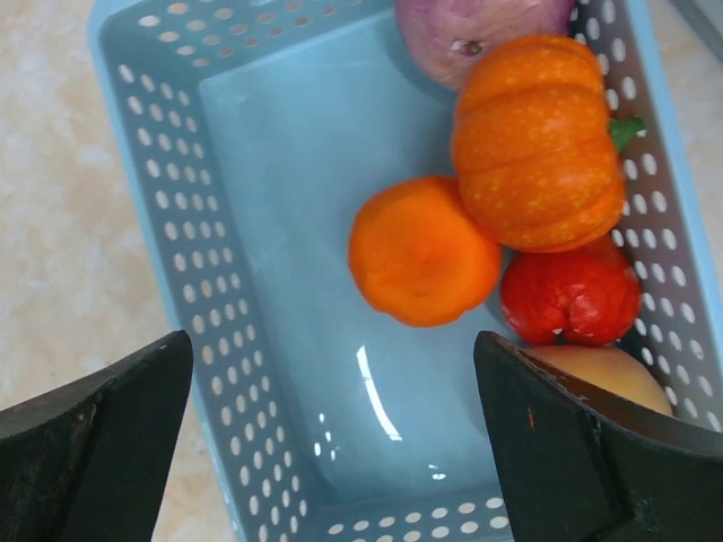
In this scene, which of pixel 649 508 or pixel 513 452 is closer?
pixel 649 508

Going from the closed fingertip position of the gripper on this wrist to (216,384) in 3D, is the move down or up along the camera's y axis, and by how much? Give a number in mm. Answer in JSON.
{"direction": "down", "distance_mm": 32}

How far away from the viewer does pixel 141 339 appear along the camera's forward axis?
12.11 inches

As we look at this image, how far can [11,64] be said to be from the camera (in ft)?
0.99

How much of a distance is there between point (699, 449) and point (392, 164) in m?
0.22

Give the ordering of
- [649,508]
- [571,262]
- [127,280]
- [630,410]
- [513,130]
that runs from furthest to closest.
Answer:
[127,280] > [571,262] > [513,130] > [630,410] > [649,508]

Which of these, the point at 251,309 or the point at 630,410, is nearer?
the point at 630,410

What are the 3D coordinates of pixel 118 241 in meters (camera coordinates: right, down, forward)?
(-0.155, -0.019, 0.304)

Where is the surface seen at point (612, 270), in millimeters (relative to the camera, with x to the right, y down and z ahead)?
(107, 0, 210)

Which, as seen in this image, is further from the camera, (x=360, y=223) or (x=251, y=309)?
(x=251, y=309)

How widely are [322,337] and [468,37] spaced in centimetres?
17.3

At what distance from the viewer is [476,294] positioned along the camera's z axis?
0.22m

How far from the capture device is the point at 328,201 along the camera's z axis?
279 mm

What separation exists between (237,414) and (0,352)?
0.680ft

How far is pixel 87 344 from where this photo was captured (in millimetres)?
314

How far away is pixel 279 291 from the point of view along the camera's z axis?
289 mm

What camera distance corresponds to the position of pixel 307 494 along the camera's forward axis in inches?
11.13

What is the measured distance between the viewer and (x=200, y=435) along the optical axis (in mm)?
308

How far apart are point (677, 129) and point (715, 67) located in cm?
10.9

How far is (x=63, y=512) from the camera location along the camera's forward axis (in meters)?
0.08

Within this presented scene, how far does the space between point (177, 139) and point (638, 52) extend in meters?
0.21

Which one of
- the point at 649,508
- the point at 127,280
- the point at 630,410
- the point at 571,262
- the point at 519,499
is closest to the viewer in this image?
the point at 649,508

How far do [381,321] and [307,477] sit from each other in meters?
0.10

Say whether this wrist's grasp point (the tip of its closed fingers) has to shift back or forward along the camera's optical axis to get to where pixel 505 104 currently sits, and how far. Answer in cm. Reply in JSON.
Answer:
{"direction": "forward", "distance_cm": 1.9}

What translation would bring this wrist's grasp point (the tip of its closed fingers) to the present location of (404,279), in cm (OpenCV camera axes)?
(2.8, -1.8, 7.0)

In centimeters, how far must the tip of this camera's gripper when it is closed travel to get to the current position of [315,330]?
14.0

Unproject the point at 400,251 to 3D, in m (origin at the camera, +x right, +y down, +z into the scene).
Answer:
(0.017, -0.009, 0.217)
